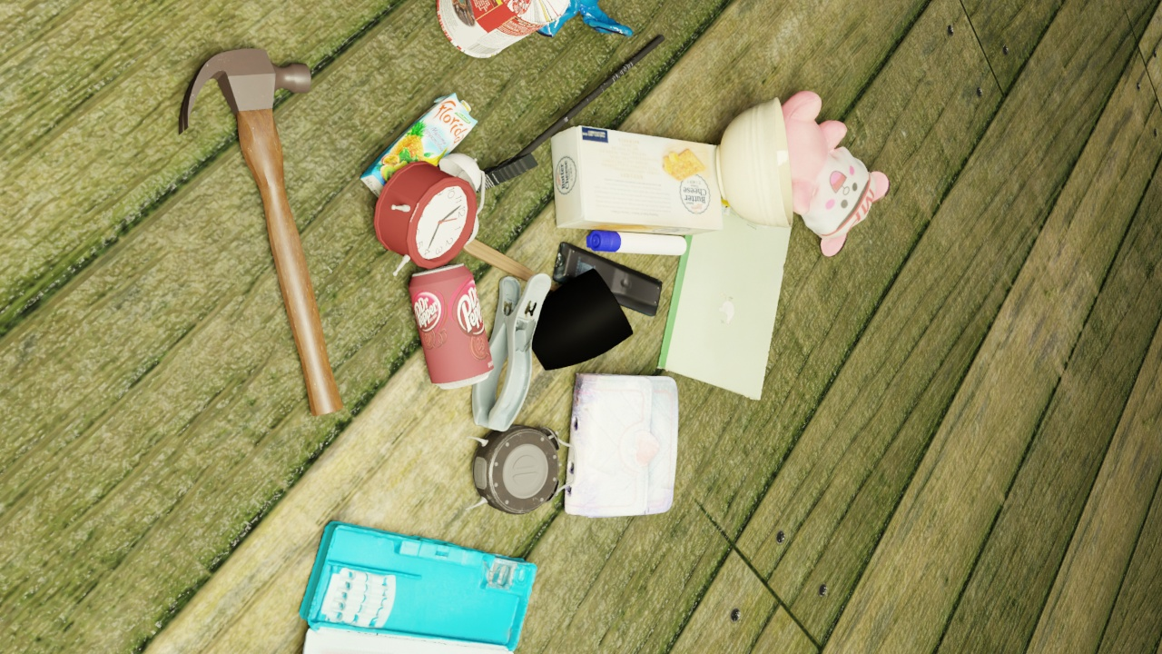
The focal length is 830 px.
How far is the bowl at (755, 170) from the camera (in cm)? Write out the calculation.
Edges: (765, 101), (774, 226)
Real span ~ 14.8 cm
Apparent span = sqrt((774 - 765)**2 + (226 - 101)**2) = 125 px
Depth = focal length * real span / apparent span = 830 * 14.8 / 125 = 98.3 cm
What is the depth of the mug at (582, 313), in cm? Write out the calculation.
Edges: (531, 348), (617, 300)
Real span ~ 10.5 cm
Apparent span = sqrt((617 - 531)**2 + (348 - 300)**2) = 98 px
Depth = focal length * real span / apparent span = 830 * 10.5 / 98 = 88.9 cm
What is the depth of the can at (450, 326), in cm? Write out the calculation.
Edges: (436, 268), (465, 386)
Real span ~ 11.8 cm
Apparent span = sqrt((465 - 436)**2 + (386 - 268)**2) = 122 px
Depth = focal length * real span / apparent span = 830 * 11.8 / 122 = 80.3 cm
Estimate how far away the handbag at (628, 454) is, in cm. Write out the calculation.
Edges: (620, 374), (620, 516)
Real span ~ 15.9 cm
Apparent span = 516 - 374 = 142 px
Depth = focal length * real span / apparent span = 830 * 15.9 / 142 = 92.9 cm
